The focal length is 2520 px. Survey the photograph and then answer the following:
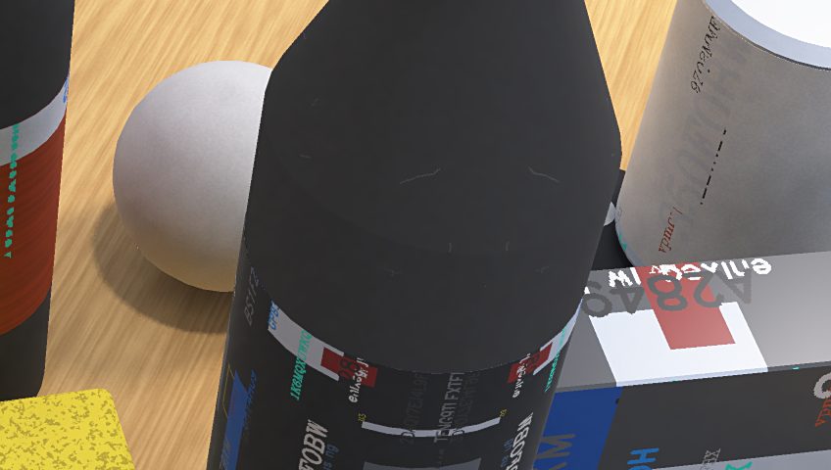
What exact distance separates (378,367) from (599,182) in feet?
0.20

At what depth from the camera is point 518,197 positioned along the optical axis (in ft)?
1.64

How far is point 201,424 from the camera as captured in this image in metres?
0.70

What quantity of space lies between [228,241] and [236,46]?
136mm

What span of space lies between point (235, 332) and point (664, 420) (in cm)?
11.9

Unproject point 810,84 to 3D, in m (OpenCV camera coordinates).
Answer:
(0.109, -0.041, 0.694)

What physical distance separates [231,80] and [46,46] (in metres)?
0.11

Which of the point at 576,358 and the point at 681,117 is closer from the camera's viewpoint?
the point at 576,358

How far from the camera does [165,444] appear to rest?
697mm

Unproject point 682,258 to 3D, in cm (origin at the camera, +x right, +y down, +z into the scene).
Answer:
(8.0, 0.7, 75.1)

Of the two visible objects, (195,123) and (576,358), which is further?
(195,123)

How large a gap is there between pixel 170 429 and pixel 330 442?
16.4 centimetres

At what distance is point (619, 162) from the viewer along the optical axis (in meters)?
0.53

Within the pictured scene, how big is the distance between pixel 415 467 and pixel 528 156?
0.09 meters

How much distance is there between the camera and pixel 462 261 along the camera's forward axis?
502 mm

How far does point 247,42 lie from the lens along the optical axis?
32.40 inches

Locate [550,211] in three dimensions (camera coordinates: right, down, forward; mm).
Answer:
(27, -5, 504)

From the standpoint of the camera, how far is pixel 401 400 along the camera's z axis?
0.53 meters

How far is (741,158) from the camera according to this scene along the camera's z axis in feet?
2.35

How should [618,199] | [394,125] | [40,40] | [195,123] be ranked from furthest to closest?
[618,199] → [195,123] → [40,40] → [394,125]

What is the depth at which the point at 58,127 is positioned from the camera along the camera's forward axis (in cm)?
63.1

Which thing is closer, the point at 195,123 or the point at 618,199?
the point at 195,123

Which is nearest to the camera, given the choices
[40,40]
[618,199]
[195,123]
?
[40,40]
